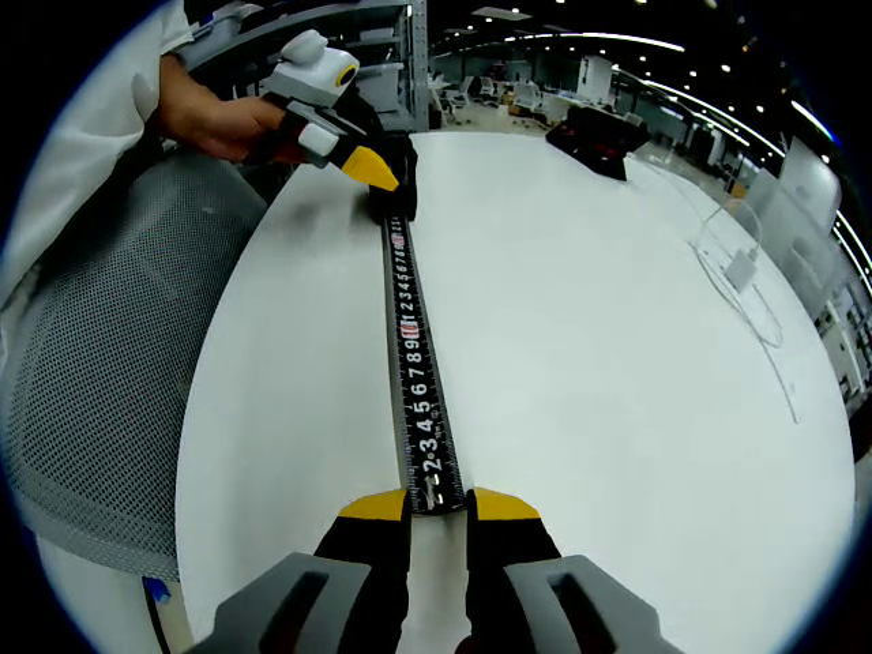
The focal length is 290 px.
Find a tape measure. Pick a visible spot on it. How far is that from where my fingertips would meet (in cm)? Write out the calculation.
Where the fingertips would meet: pixel (449, 477), depth: about 12.5 cm
Tape measure: pixel (433, 484), depth: about 11.1 cm
Forward = object depth - fingertip depth = 11.1 - 12.5 = -1.4 cm
Right of the fingertips: about -0.7 cm
Down from the fingertips: about -0.4 cm
Distance = sqrt(forward^2 + right^2 + down^2) = sqrt((-1.4)^2 + (-0.7)^2 + (-0.4)^2) = 1.6 cm
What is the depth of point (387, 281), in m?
0.20
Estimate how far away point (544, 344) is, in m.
0.17
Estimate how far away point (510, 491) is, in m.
0.13
